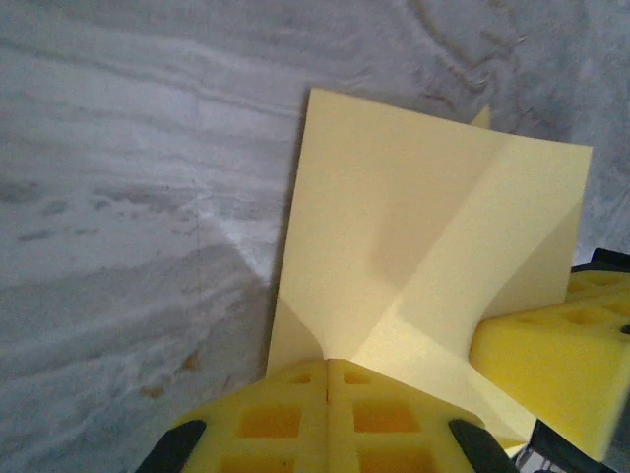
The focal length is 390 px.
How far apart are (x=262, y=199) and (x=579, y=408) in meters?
0.095

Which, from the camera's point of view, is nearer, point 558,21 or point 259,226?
point 259,226

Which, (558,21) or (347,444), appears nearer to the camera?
(347,444)

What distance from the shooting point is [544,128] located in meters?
0.157

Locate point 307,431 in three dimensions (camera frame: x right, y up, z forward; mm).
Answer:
(-2, -31, 61)

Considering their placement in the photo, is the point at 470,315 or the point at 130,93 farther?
the point at 470,315

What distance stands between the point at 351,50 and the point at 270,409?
0.226 ft

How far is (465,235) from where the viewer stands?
0.106m

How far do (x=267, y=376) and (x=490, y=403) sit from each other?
83 millimetres

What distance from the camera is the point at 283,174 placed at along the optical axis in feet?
0.236

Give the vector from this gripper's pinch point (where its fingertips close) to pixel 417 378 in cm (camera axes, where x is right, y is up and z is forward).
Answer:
(2.7, -0.6, 1.9)

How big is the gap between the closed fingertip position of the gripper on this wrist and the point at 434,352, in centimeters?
3.7

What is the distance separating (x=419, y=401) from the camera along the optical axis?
6.9cm

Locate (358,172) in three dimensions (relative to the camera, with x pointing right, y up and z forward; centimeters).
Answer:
(0.8, 1.3, 8.1)

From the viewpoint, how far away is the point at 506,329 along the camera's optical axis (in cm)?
10.9

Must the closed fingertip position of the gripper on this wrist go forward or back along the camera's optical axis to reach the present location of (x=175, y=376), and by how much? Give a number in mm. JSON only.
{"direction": "back", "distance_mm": 23}

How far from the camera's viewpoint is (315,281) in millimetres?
83

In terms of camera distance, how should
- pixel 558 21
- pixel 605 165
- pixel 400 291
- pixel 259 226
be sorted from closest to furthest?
pixel 259 226 < pixel 400 291 < pixel 558 21 < pixel 605 165

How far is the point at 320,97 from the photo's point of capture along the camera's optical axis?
0.232 feet

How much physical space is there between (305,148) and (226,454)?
0.172 feet

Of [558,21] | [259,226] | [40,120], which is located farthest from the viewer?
[558,21]

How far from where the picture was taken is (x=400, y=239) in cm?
9.5

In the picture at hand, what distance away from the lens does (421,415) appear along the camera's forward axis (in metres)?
0.065

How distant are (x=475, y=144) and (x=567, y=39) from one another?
0.275 ft

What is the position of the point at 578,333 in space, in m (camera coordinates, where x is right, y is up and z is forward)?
(0.066, -0.025, 0.098)

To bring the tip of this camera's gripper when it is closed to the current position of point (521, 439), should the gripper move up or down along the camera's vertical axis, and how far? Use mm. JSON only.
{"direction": "down", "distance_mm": 34}

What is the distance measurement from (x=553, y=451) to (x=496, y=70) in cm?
34.9
